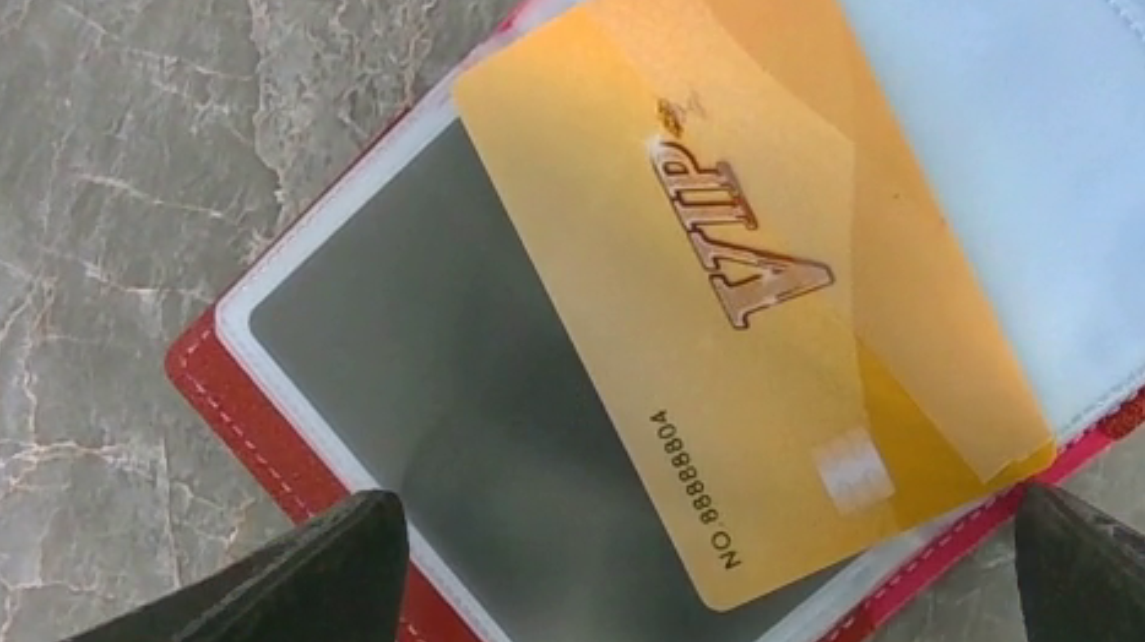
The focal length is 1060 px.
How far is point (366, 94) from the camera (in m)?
0.164
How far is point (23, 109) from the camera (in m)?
0.173
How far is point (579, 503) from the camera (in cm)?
15.4
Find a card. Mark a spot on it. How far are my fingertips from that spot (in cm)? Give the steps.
Where the fingertips would meet: pixel (706, 516), depth ≈ 14.9 cm
Card: pixel (751, 263), depth ≈ 14.5 cm
Ahead = object depth − fingertip depth = 14.5 − 14.9 = -0.4 cm
Right of the fingertips ≈ 0.6 cm
Down from the fingertips ≈ -3.5 cm
Straight-line distance = √(ahead² + right² + down²) = √((-0.4)² + 0.6² + (-3.5)²) = 3.6 cm
